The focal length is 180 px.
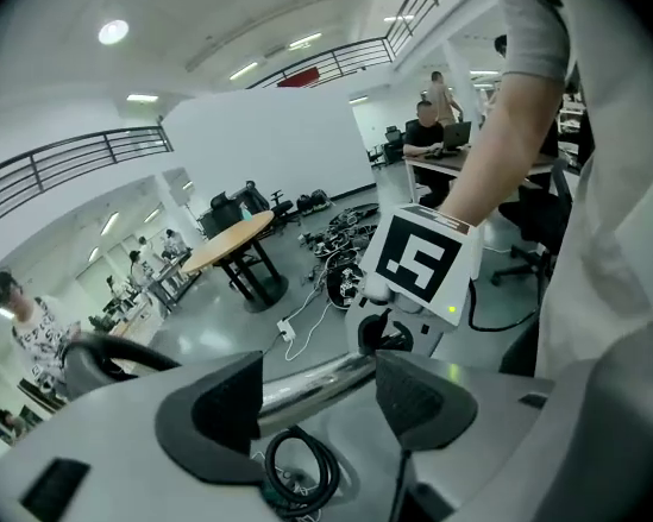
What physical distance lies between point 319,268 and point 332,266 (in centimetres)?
31.3

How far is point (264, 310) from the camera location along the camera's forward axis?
1714 millimetres

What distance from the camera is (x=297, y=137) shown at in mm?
3196

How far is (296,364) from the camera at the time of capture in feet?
3.65

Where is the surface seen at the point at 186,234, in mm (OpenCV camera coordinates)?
(-3174, -613, 3439)

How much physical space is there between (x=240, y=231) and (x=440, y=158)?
1.74 metres

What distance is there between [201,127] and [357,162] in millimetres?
3456

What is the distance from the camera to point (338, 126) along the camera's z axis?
123.69 inches

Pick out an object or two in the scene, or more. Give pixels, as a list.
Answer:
- tube [308, 384]

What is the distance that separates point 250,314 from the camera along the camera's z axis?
174.3 cm

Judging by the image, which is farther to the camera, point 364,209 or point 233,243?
point 364,209

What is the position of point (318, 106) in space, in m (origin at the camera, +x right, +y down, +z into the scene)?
(-0.134, -3.020, 2.904)

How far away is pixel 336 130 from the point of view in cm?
317.4

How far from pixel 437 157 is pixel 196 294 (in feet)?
12.41

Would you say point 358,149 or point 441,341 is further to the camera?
point 358,149

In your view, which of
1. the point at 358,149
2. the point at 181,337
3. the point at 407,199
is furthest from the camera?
the point at 358,149

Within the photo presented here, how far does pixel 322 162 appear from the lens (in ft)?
11.44

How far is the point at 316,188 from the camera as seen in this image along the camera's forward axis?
12.270ft
